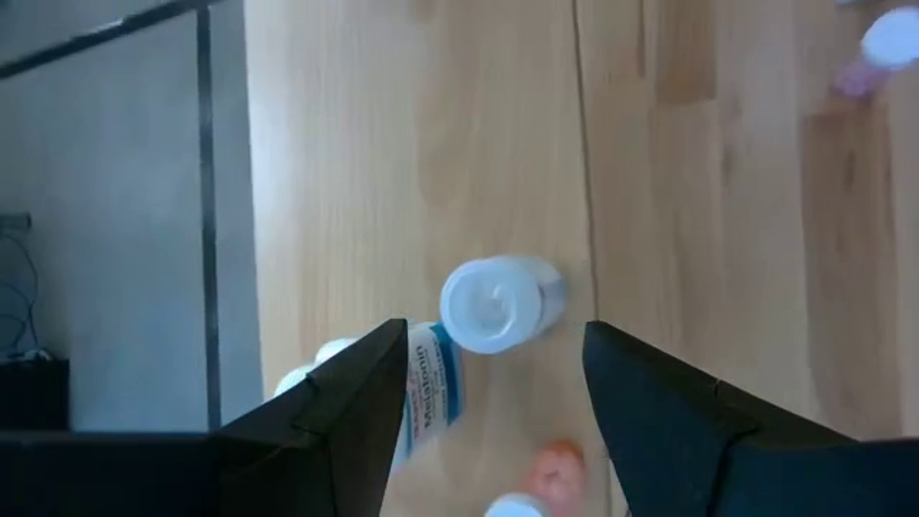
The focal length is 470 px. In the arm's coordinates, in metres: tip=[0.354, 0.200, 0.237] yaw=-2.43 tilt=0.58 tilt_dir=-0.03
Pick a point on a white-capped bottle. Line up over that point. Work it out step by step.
White-capped bottle: at (496, 303)
Spot straight below the gripper: (629, 298)
Error right in the picture: about -0.016 m
Error up in the picture: about 0.007 m
Picture right, in the arm's axes = (cos(yaw), sin(yaw)) = (cos(-2.43), sin(-2.43)) = (-0.757, -0.653)
Picture up, in the arm's axes = (-sin(yaw), cos(yaw)) = (0.653, -0.757)
Move = error right * picture right + error up * picture up = -0.016 * (-0.757, -0.653) + 0.007 * (0.653, -0.757) = (0.017, 0.005) m
New position = tip + move = (0.354, 0.200) + (0.017, 0.005) = (0.371, 0.205) m
Distance to move = sqrt(0.017^2 + 0.005^2) = 0.018 m
Lined up already (within 0.02 m)? 0.018 < 0.02, so yes
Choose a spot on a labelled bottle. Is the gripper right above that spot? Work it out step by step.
Labelled bottle: at (428, 391)
Spot straight below the gripper: (629, 298)
Error right in the picture: about -0.052 m
Error up in the picture: about -0.028 m
Picture right, in the arm's axes = (cos(yaw), sin(yaw)) = (cos(-2.43), sin(-2.43)) = (-0.757, -0.653)
Picture up, in the arm's axes = (-sin(yaw), cos(yaw)) = (0.653, -0.757)
Move = error right * picture right + error up * picture up = -0.052 * (-0.757, -0.653) + (-0.028) * (0.653, -0.757) = (0.021, 0.055) m
New position = tip + move = (0.354, 0.200) + (0.021, 0.055) = (0.375, 0.255) m
Distance to move = sqrt(0.021^2 + 0.055^2) = 0.059 m
Lined up (within 0.02 m)? 0.059 >= 0.02, so no
